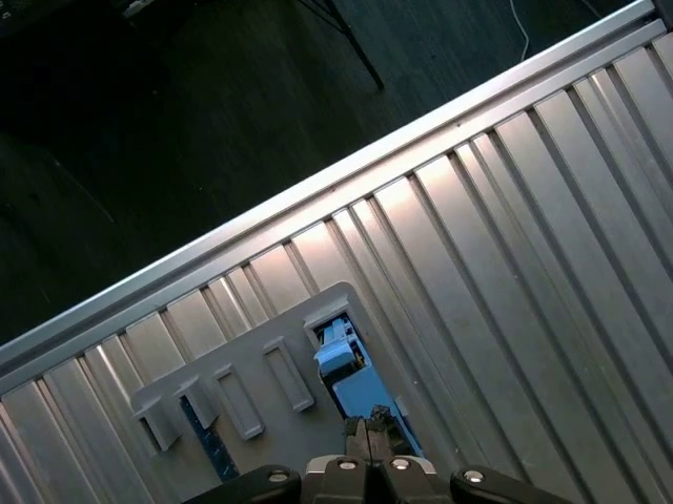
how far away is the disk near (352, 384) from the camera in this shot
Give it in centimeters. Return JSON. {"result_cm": 19.2}
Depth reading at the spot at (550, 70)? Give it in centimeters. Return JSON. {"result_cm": 36.0}
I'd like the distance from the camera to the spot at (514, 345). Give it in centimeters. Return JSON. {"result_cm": 35.3}
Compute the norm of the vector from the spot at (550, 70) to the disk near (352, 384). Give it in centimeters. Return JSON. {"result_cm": 33.1}
